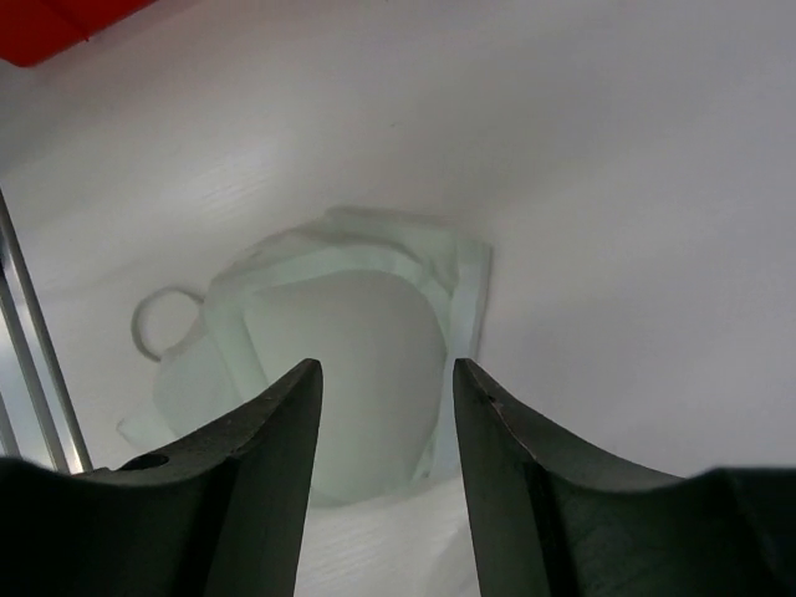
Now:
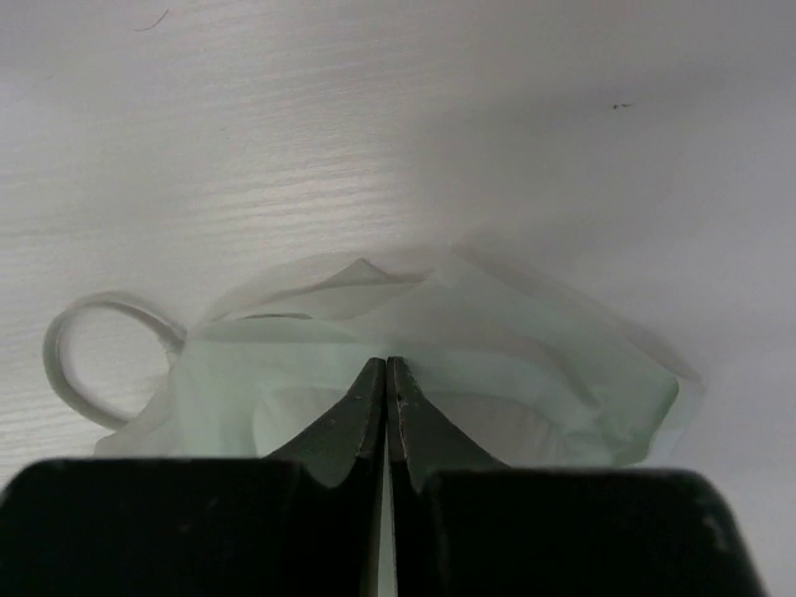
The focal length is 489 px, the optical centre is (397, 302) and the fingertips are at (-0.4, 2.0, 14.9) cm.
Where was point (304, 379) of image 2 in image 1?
[266, 284]
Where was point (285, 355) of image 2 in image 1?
[255, 277]
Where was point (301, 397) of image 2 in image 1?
[266, 292]
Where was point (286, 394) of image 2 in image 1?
[258, 293]
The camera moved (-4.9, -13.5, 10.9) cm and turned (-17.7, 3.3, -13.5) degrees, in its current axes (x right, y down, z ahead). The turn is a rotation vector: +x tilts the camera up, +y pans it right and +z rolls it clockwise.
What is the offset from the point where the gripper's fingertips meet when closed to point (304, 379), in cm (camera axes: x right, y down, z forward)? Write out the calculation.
Same point in image 1: (266, 284)
Lens distortion: small
Corrected for the turn = (266, 284) rotated by (17.7, -3.3, 13.5) degrees = (252, 88)
Disparity in y = 88 - 379 = -291 px
Pixels from centre = 88 - 302 = -214 px
Depth = (focal length * move down - pixels from centre * move ahead) / disparity = (489 * (-13.5) - (-214) * 10.9) / (-291) = (-6601.5 - (-2332.6)) / (-291) = -4268.9 / (-291) = 14.7 cm
Right of the camera = (x - centre x) * depth / focal length = (304 - 397) * 14.7 / 489 = -2.8 cm
Down from the camera = (y - centre y) * depth / focal length = (379 - 302) * 14.7 / 489 = 2.3 cm
From the fingertips = (right, down, depth) - fingertips = (-2.8, 2.3, 14.7) - (-0.4, 2.0, 14.9) = (-2.4, 0.3, -0.2) cm
Between the fingers? maybe
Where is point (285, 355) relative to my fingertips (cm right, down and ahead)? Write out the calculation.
Same point in image 1: (255, 277)
Lens distortion: small
Corrected for the turn = (255, 277) rotated by (17.7, -3.3, 13.5) degrees = (241, 77)
Disparity in y = 77 - 355 = -278 px
Pixels from centre = 77 - 302 = -225 px
Depth = (focal length * move down - pixels from centre * move ahead) / disparity = (489 * (-13.5) - (-225) * 10.9) / (-278) = (-6601.5 - (-2452.5)) / (-278) = -4149 / (-278) = 14.9 cm
Right of the camera = (x - centre x) * depth / focal length = (285 - 397) * 14.9 / 489 = -3.4 cm
Down from the camera = (y - centre y) * depth / focal length = (355 - 302) * 14.9 / 489 = 1.6 cm
From the fingertips = (right, down, depth) - fingertips = (-3.4, 1.6, 14.9) - (-0.4, 2.0, 14.9) = (-3.0, -0.4, 0.0) cm
Between the fingers? maybe
